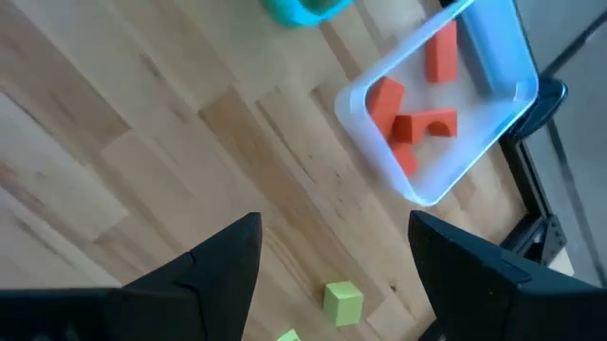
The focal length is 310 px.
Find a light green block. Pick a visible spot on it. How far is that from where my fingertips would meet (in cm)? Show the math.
Where the fingertips would meet: pixel (338, 223), depth ≈ 10.9 cm
Light green block: pixel (344, 297), depth ≈ 32.7 cm
Ahead = object depth - fingertip depth = 32.7 - 10.9 = 21.8 cm
Right of the fingertips ≈ 2.8 cm
Down from the fingertips ≈ 11.7 cm
Total distance = √(ahead² + right² + down²) = √(21.8² + 2.8² + 11.7²) = 24.9 cm
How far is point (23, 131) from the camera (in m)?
0.210
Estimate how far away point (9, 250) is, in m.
0.219
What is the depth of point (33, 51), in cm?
20.7
